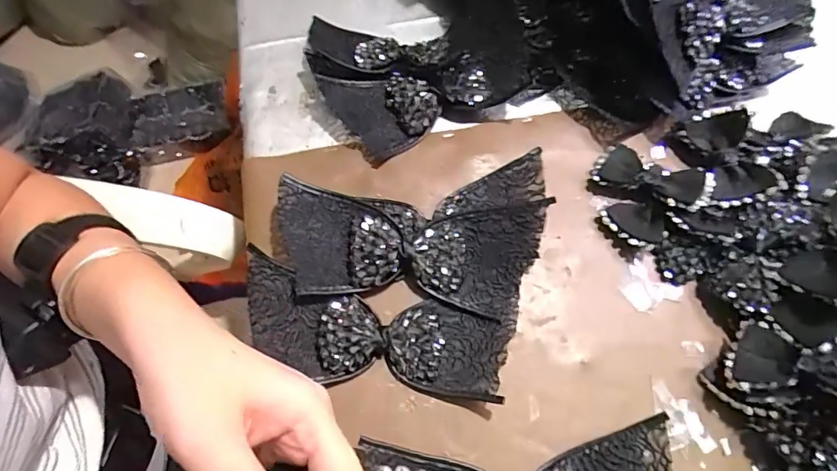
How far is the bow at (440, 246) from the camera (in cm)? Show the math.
Edge pixels: (271, 227), (553, 198)
Physical span ≈ 23.0 cm
Apparent span = sqrt((553 - 271)^2 + (227 - 198)^2) = 283 px
Focal length ≈ 470 px
Depth = focal length * physical span / apparent span = 470 * 23.0 / 283 = 38.2 cm
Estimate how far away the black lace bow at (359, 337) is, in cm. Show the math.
Edge pixels: (247, 302), (498, 377)
Physical span ≈ 19.2 cm
Apparent span = sqrt((498 - 247)^2 + (377 - 302)^2) = 262 px
Depth = focal length * physical span / apparent span = 470 * 19.2 / 262 = 34.4 cm
